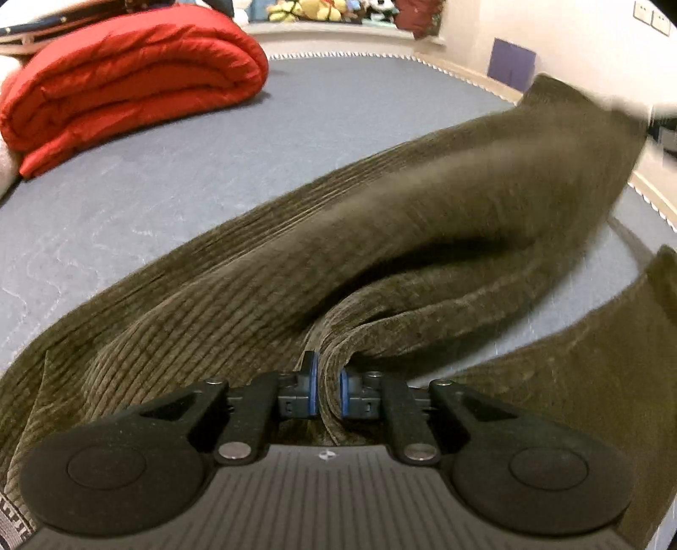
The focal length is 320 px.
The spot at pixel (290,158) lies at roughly 381 mm from the camera.
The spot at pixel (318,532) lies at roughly 40 mm from the camera.
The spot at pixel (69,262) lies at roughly 246 mm from the camera.
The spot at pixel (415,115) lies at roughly 532 mm from the camera.
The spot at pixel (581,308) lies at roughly 239 mm from the camera.
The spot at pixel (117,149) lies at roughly 423 mm from the camera.
